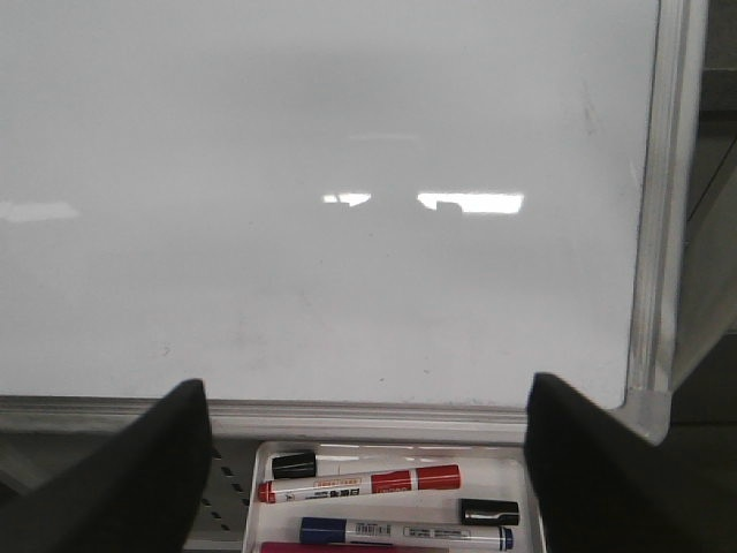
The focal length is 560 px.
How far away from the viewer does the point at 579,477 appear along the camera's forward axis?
92mm

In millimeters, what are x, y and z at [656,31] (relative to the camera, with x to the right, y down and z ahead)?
(120, -98, 239)

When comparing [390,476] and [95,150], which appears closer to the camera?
[95,150]

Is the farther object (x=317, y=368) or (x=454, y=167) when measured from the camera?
(x=317, y=368)

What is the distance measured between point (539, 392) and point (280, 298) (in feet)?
0.592

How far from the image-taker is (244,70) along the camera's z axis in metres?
0.249

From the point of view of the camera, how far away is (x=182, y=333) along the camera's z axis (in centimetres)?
27.7

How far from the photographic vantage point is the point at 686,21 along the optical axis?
23.7 cm

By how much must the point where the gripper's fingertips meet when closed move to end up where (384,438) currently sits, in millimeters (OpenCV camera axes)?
(5, 53, 157)

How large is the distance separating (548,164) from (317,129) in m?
0.105

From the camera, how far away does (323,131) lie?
0.833 ft

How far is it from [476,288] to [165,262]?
0.487 feet

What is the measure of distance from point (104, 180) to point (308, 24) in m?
0.117

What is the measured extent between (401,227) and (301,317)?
0.065m

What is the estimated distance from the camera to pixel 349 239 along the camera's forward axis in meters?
0.264

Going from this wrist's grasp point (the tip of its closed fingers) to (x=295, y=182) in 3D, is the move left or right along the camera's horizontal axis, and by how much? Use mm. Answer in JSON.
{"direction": "left", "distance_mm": 36}

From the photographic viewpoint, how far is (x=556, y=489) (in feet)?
0.332

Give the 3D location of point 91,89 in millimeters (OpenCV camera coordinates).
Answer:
(-125, -78, 253)

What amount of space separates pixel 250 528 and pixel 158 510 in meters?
0.207

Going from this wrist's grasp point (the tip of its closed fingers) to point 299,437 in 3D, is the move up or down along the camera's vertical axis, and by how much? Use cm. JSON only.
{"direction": "down", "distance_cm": 5.3}

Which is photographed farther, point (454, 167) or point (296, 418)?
point (296, 418)

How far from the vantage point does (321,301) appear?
0.271 meters

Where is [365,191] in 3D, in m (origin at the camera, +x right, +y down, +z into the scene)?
(-0.003, -0.034, 0.259)

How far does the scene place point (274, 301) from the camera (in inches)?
10.71

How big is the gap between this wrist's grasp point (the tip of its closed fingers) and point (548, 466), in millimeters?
35
